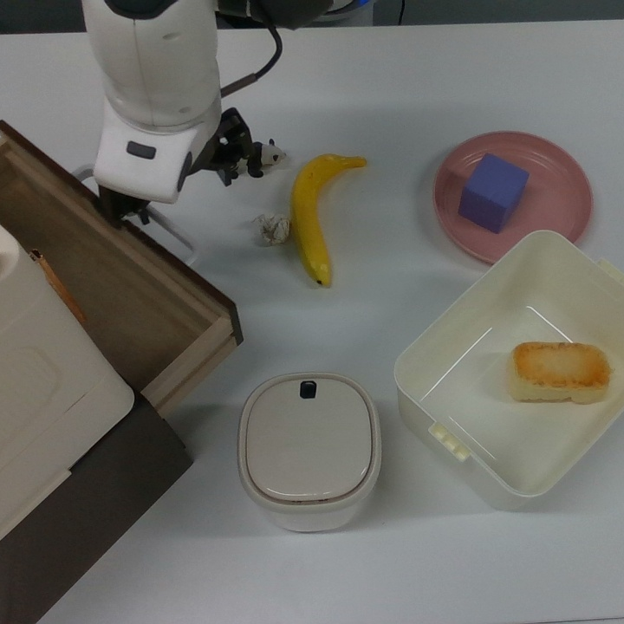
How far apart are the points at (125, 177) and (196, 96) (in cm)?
8.4
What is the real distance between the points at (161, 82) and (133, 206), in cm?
23.7
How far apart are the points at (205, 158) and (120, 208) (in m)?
0.106
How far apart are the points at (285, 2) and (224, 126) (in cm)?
18.6
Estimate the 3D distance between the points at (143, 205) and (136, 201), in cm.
0.8
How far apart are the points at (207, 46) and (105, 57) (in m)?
0.067
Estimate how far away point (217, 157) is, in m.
0.750
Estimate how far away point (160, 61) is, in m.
0.507
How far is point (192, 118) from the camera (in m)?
0.591
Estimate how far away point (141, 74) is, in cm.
51.7
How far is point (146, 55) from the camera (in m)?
0.500
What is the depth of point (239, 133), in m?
0.723
